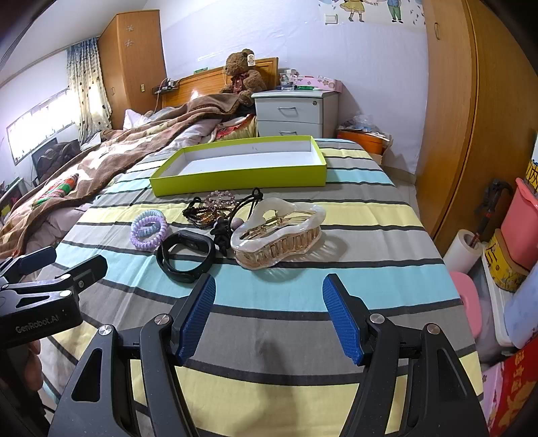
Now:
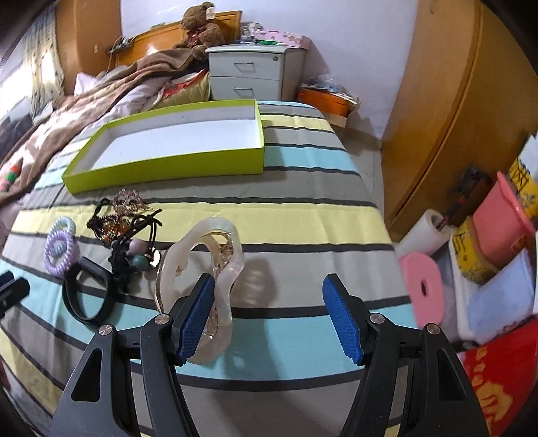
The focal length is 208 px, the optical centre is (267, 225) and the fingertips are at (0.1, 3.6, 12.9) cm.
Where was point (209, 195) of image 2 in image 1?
[288, 197]
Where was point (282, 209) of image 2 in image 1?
[343, 206]
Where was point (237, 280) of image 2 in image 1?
[316, 245]
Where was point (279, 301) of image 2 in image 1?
[347, 257]
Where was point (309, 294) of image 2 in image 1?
[369, 254]
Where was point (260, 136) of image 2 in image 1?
[321, 158]
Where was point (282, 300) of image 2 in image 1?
[350, 257]
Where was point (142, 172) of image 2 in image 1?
[231, 180]
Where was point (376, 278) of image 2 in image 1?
[415, 246]
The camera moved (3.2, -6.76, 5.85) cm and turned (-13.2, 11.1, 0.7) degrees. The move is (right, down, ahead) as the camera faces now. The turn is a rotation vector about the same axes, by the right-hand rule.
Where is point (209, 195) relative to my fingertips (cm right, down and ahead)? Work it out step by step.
In image 1: (288, 197)
Lens distortion: small
Corrected for the turn = (288, 197) rotated by (13.2, -11.1, -0.7) degrees = (247, 146)
Shift in y = 146 − 195 = -49 px
Pixels from centre = 146 − 225 = -79 px
Depth = (focal length × move down − pixels from centre × move ahead) / shift = (208 × (-6.76) − (-79) × 5.85) / (-49) = (-1406.08 − (-462.15)) / (-49) = -943.93 / (-49) = 19.3 cm
Right of the camera ≈ -5.6 cm
Down from the camera ≈ -2.9 cm
From the fingertips = (right, down, depth) − fingertips = (-5.6, -2.9, 19.3) − (0.1, 3.6, 12.9) = (-5.7, -6.5, 6.4) cm
Between the fingers? no
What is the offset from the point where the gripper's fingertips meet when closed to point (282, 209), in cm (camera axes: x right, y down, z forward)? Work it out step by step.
In image 1: (343, 206)
Lens distortion: small
Corrected for the turn = (343, 206) rotated by (13.2, -11.1, -0.7) degrees = (302, 157)
Shift in y = 157 − 209 = -52 px
Pixels from centre = 157 − 225 = -68 px
Depth = (focal length × move down − pixels from centre × move ahead) / shift = (208 × (-6.76) − (-68) × 5.85) / (-52) = (-1406.08 − (-397.8)) / (-52) = -1008.28 / (-52) = 19.4 cm
Right of the camera = (x − centre x) × depth / focal length = (282 − 267) × 19.4 / 208 = 1.4 cm
Down from the camera = (y − centre y) × depth / focal length = (209 − 225) × 19.4 / 208 = -1.5 cm
From the fingertips = (right, down, depth) − fingertips = (1.4, -1.5, 19.4) − (0.1, 3.6, 12.9) = (1.3, -5.1, 6.5) cm
Between the fingers? no
